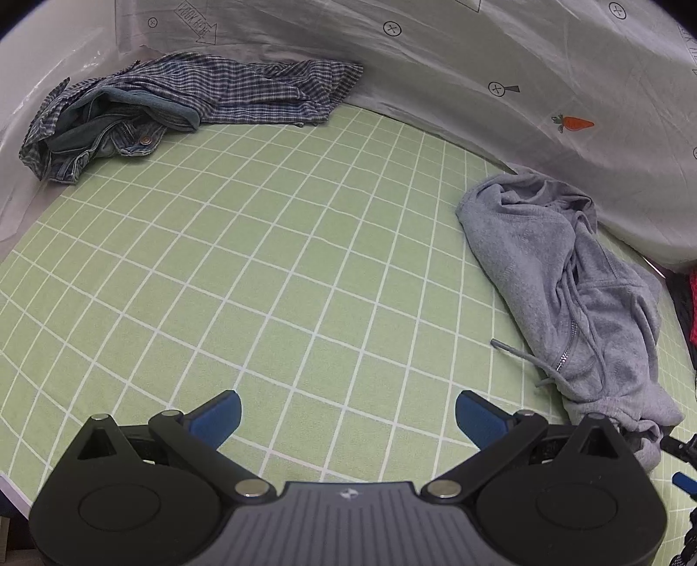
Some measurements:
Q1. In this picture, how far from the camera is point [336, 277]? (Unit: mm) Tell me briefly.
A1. Around 280 mm.

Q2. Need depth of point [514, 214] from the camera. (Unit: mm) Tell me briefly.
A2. Roughly 342 mm from the viewpoint.

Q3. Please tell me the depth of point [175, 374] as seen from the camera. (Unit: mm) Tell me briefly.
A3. It's roughly 207 mm from the lens.

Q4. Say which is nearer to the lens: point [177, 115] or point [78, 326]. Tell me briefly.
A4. Point [78, 326], I think.

